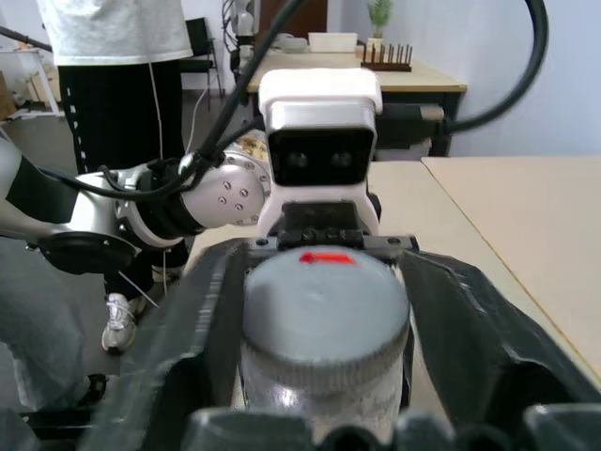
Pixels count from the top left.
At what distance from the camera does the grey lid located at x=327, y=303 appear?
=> About 10.1 cm.
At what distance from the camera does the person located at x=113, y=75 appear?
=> About 91.1 cm.
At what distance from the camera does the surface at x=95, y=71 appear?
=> About 89.9 cm.
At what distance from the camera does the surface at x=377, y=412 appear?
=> About 9.8 cm.
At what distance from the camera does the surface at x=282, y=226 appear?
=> About 16.4 cm.
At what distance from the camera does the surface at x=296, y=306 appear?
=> About 10.0 cm.
